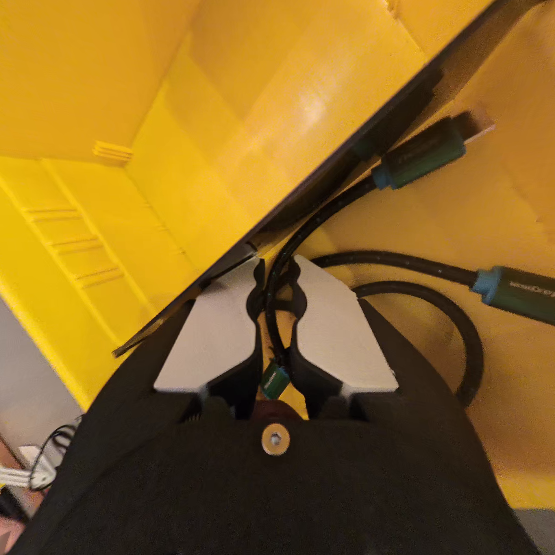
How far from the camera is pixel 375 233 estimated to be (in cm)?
12.8

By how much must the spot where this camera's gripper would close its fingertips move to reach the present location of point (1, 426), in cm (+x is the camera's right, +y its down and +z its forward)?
(-96.6, 53.2, 67.1)

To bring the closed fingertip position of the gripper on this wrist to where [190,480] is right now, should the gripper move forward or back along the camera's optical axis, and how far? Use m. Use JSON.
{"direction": "back", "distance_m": 0.099}

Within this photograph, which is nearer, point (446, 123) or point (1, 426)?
point (446, 123)

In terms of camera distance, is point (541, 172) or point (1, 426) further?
point (1, 426)

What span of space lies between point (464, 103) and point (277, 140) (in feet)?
0.282

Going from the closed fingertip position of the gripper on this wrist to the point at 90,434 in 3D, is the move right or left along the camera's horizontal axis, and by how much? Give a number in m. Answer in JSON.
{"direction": "left", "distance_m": 0.043}

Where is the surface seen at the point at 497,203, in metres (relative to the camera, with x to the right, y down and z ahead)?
(0.099, -0.033, 0.105)

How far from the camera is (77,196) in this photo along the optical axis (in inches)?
6.09

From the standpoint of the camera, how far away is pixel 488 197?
10.5 centimetres

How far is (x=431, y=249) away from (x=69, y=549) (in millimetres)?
151

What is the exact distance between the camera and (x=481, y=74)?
0.262 ft

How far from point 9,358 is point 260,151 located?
28.89 inches

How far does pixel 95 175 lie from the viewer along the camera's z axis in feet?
0.560

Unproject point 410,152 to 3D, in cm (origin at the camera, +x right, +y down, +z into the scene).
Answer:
(5.4, -5.1, 9.5)

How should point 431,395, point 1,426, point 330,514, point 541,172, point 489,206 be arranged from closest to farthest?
point 330,514 → point 431,395 → point 541,172 → point 489,206 → point 1,426

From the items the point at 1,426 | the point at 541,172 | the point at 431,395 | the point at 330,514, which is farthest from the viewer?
the point at 1,426

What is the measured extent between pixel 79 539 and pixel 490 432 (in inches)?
5.99

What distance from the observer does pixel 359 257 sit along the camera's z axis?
5.11 inches

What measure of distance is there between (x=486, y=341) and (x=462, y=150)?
0.096 metres

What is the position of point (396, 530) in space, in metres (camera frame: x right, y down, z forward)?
(0.019, 0.041, 0.038)

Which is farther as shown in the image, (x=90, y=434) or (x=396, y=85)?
(x=396, y=85)

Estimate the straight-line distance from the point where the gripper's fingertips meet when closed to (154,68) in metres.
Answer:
0.141

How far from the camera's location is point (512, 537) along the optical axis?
0.131 feet

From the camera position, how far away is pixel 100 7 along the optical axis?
110 millimetres

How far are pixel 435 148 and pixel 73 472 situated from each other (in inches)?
5.67

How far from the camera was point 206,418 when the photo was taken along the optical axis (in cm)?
5.5
